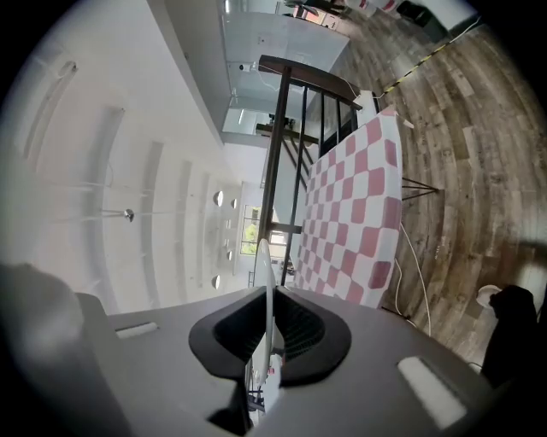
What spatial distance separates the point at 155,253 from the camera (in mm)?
2720

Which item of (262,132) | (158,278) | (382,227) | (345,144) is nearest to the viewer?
(382,227)

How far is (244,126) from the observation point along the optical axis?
3.758m

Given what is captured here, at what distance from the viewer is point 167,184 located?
2916 millimetres

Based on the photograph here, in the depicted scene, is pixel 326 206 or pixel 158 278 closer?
pixel 326 206

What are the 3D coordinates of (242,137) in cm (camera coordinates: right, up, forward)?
(-88.3, 232.4, 315.7)

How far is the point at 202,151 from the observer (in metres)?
3.085

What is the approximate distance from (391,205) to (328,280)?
1.236ft

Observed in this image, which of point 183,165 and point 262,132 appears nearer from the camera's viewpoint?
point 262,132

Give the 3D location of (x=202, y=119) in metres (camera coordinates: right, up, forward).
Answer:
(-1.256, 1.815, 1.756)

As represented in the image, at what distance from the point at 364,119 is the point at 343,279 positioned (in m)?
1.610

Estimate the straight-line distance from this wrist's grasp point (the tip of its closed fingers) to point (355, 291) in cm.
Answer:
39.2

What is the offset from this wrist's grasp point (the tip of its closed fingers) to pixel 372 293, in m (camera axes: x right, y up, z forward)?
(0.291, -0.155, 0.188)

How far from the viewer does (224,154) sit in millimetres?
3499

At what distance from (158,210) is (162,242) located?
98.0 centimetres

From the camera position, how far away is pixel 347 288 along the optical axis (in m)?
0.381

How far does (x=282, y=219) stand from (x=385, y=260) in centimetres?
212.4

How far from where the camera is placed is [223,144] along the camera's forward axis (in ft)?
10.216

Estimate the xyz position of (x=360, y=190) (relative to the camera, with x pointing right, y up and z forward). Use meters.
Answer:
(0.290, 0.105, 0.383)

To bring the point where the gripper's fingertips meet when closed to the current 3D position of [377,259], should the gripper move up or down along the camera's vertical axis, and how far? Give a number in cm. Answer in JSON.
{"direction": "down", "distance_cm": 4.9}

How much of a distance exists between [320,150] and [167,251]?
4.588 m

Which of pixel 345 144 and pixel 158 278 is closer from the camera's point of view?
pixel 345 144

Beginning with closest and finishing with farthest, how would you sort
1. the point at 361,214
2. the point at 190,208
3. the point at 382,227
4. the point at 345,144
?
1. the point at 382,227
2. the point at 361,214
3. the point at 345,144
4. the point at 190,208

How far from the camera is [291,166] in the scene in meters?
2.399

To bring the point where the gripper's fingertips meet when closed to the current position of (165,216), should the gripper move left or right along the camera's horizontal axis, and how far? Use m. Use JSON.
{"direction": "left", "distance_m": 3.129}

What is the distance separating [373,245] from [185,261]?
5349 millimetres

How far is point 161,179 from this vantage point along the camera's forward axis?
8.619 feet
